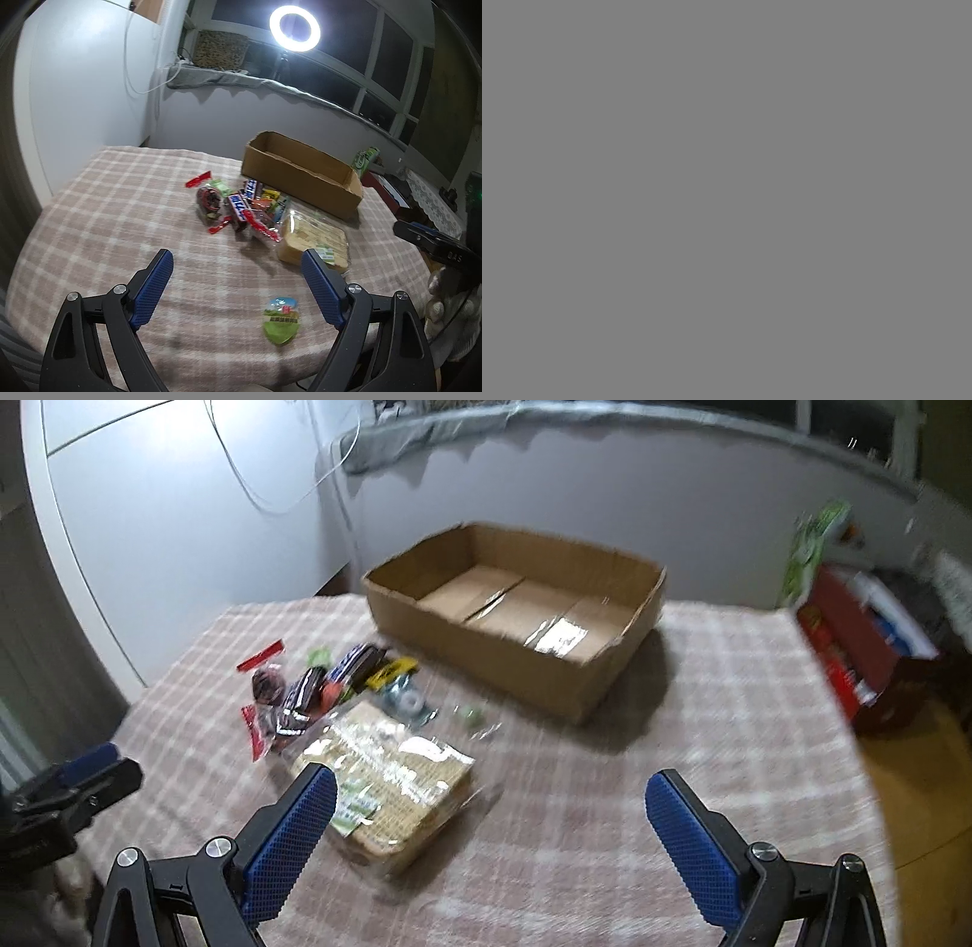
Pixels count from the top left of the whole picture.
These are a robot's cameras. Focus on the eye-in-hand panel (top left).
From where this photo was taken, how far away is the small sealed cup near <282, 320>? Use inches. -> approx. 6.0 in
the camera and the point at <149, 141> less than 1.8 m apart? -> yes
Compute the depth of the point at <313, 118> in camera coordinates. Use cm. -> approx. 76.9 cm
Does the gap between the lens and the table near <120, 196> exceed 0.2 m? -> yes
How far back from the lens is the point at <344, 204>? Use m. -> approx. 0.316 m
